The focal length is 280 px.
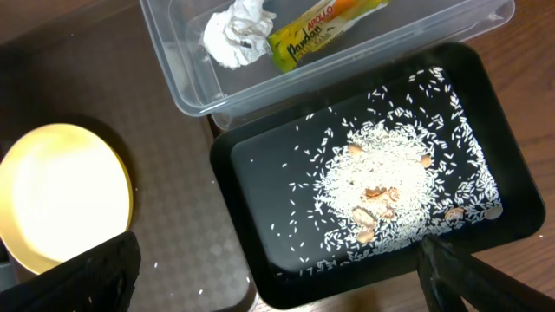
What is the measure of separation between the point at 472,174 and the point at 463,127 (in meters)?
0.049

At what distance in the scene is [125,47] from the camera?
34.6 cm

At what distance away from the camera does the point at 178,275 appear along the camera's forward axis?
0.330 meters

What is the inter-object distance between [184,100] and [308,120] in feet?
0.455

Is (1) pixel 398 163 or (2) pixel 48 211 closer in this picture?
(1) pixel 398 163

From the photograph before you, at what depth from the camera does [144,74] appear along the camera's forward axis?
1.121 feet

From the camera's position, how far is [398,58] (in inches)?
11.03

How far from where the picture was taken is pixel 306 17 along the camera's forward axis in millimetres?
291

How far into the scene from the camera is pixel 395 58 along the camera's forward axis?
0.917 ft

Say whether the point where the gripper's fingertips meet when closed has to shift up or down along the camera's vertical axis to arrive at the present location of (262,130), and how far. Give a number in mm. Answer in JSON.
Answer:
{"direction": "up", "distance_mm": 62}

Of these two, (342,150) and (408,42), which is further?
(342,150)

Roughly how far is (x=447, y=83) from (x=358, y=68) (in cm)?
10.6

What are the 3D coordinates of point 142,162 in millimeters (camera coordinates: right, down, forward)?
(-160, 9, 339)

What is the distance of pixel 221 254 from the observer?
1.055 feet

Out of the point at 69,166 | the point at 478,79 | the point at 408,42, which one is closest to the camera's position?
the point at 408,42

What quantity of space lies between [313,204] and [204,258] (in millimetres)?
142

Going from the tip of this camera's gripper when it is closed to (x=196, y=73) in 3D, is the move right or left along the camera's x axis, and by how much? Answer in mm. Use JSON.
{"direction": "left", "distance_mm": 82}

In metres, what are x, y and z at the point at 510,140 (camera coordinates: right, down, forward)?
(0.214, -0.013, 0.253)

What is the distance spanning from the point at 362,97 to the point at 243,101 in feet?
0.461

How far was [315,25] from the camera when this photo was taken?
0.291 meters

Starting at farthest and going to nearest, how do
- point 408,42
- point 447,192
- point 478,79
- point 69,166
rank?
point 69,166, point 447,192, point 478,79, point 408,42

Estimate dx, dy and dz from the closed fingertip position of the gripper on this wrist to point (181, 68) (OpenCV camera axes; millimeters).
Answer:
(-81, -110, 150)

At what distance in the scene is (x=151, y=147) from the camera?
0.338 metres

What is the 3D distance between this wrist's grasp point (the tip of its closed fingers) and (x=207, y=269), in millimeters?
261

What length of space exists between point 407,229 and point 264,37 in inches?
9.80

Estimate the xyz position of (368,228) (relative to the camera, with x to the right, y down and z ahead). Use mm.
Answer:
(100, 78, 298)

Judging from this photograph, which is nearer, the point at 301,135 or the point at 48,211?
the point at 301,135
